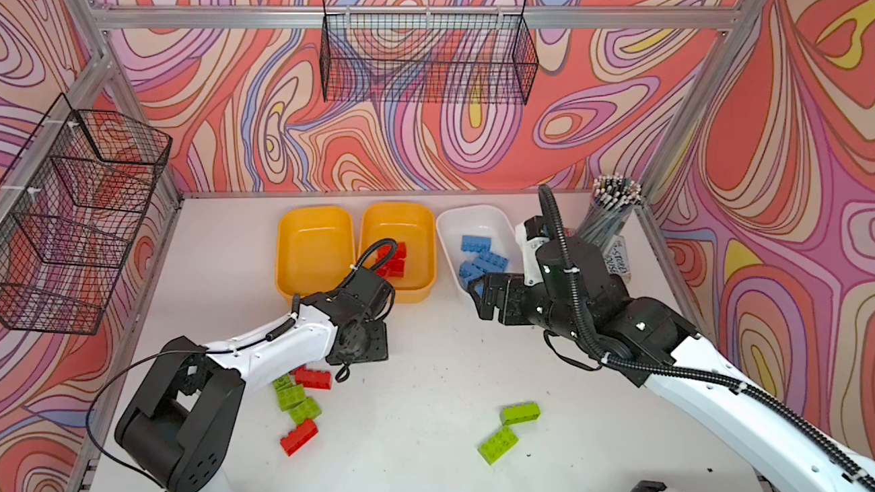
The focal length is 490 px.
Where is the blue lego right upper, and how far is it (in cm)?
(469, 242), 110.9 cm
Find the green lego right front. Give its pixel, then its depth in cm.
(494, 451), 83.0 cm
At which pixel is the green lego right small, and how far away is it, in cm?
(528, 411), 86.9 cm
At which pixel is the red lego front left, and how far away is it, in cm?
(297, 439), 82.5 cm
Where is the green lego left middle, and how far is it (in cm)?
(287, 398), 88.2 cm
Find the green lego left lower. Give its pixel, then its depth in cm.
(308, 410), 86.6 cm
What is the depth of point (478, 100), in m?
1.10
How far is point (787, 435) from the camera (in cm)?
43.0
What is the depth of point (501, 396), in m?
0.91
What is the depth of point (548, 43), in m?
1.01
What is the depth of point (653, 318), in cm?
51.4
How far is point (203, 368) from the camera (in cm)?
49.9
